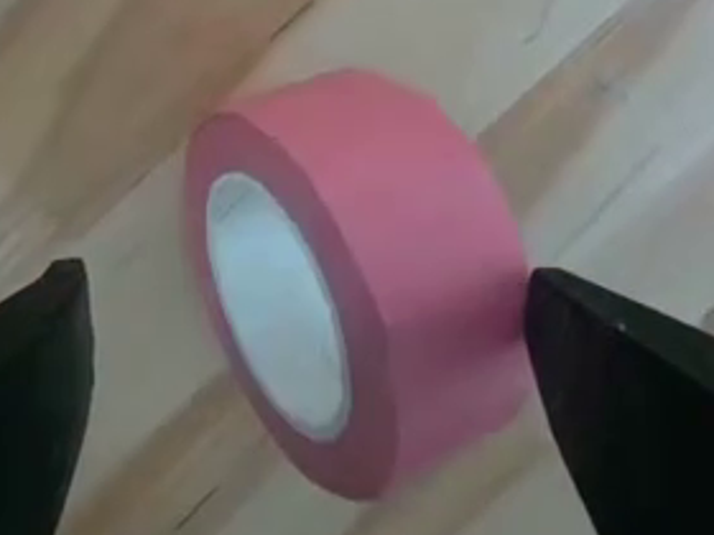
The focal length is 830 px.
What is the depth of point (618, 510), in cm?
8.6
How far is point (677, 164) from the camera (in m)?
0.181
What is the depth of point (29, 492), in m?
0.083
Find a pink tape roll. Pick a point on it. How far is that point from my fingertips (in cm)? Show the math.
Where the fingertips would meet: pixel (315, 302), depth ≈ 11.0 cm
Pink tape roll: pixel (353, 235), depth ≈ 10.0 cm
Forward = object depth - fingertip depth = 10.0 - 11.0 = -1.0 cm
Right of the fingertips ≈ 0.4 cm
Down from the fingertips ≈ -1.0 cm
Total distance = sqrt(forward^2 + right^2 + down^2) = sqrt((-1.0)^2 + 0.4^2 + (-1.0)^2) = 1.5 cm
